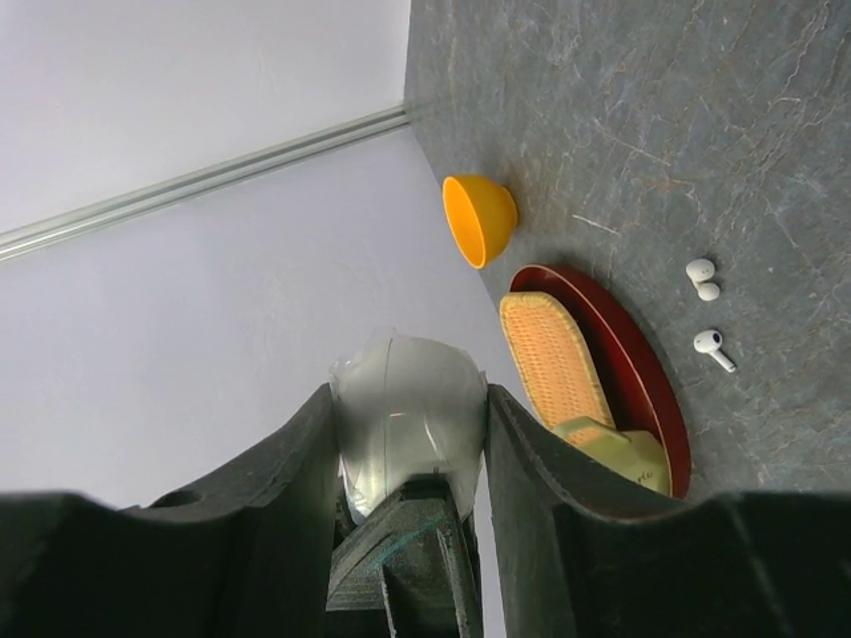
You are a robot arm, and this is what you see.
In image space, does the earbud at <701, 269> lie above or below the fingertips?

Above

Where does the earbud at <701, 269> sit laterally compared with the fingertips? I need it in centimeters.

Right by 18.2 cm

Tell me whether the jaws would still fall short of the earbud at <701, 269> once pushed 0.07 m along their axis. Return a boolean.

True

